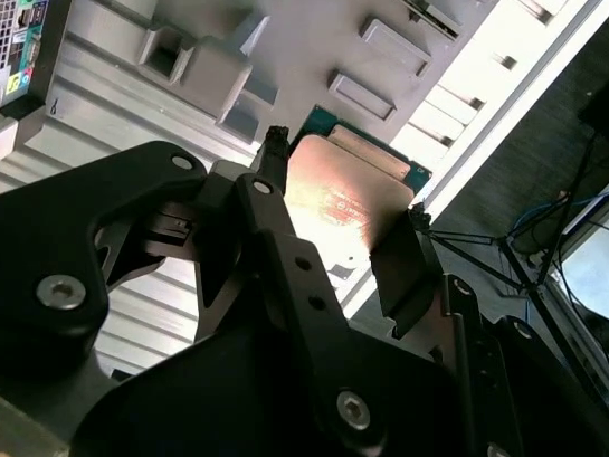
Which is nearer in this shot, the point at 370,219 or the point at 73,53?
the point at 370,219

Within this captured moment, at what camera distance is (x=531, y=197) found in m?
1.393

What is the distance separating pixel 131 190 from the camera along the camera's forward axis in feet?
0.287

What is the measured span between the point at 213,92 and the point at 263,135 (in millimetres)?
161

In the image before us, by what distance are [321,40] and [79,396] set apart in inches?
13.08

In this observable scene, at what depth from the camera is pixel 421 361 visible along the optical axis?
0.088 metres

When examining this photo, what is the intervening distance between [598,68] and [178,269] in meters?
1.239

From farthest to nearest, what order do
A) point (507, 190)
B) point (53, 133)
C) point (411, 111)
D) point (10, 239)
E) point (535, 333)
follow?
point (507, 190), point (53, 133), point (411, 111), point (535, 333), point (10, 239)

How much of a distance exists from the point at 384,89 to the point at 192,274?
0.912 feet

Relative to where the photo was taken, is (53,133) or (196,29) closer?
(196,29)

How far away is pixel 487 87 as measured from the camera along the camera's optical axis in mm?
368

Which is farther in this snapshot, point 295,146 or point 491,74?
point 491,74

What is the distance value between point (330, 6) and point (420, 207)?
9.52 inches

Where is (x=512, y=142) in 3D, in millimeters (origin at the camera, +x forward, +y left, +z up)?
(1295, -613, 254)

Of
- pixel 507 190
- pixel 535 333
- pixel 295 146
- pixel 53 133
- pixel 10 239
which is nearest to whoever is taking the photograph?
pixel 10 239

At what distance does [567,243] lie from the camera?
4.325ft

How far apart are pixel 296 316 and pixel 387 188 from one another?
0.080 m

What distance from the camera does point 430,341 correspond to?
0.342ft

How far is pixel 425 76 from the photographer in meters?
0.356

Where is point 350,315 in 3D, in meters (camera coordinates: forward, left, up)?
(0.510, -0.053, -0.100)

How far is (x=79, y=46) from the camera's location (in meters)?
0.358

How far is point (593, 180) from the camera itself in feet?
4.334

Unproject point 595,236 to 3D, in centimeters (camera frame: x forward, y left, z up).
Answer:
(129.1, -85.6, -2.3)
